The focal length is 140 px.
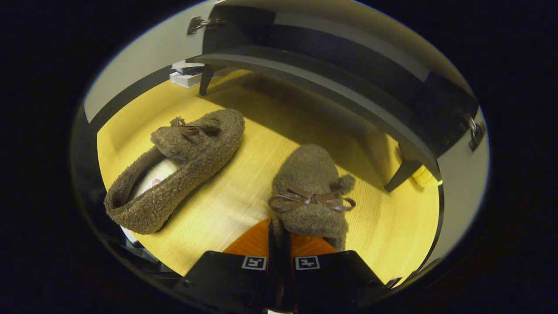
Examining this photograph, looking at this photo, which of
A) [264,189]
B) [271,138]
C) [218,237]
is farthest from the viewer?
[271,138]

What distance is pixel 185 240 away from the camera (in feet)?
0.339

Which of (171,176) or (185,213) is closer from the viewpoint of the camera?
(171,176)

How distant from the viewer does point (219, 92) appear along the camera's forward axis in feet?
0.858

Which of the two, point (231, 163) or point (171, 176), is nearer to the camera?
point (171, 176)

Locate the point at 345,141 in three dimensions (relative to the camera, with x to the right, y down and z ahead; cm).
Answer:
(13.4, -4.5, 26.0)

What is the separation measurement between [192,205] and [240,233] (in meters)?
0.067

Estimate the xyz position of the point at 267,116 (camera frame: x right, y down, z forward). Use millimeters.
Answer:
(-22, -92, 244)

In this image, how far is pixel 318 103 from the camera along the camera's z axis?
12.49 inches

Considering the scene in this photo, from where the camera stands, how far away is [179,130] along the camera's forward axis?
11.4 cm

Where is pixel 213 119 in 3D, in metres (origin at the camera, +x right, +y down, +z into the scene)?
(-0.081, -0.057, 0.150)

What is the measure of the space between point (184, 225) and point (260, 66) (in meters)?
0.231

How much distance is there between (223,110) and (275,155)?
10.3 centimetres

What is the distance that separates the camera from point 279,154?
201 mm

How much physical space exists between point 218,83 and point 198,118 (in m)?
0.172

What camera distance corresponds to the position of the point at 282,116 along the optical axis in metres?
0.253

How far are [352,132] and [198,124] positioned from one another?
302mm

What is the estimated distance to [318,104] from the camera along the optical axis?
0.315 m

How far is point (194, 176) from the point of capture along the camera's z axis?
121mm

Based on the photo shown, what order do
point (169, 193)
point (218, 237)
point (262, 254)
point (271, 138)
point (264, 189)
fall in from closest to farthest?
point (262, 254) → point (169, 193) → point (218, 237) → point (264, 189) → point (271, 138)

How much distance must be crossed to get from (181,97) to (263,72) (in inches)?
9.31

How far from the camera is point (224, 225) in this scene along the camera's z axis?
0.130 m

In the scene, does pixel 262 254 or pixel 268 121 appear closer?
pixel 262 254
